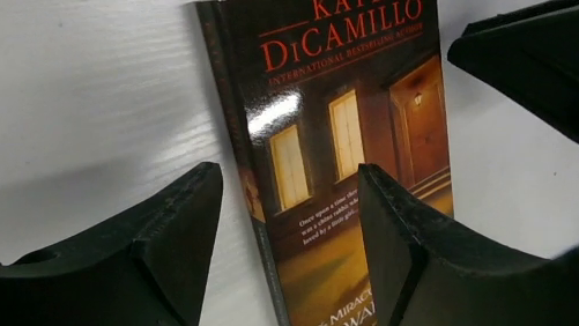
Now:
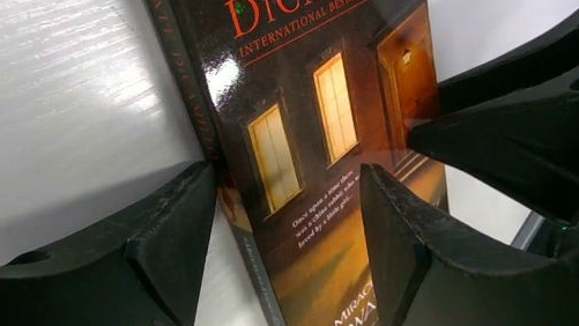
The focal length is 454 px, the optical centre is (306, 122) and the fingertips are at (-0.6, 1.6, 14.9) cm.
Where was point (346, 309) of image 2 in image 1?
[342, 308]
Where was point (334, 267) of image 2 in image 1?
[335, 268]
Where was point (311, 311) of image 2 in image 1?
[309, 301]
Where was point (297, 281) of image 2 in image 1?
[299, 272]
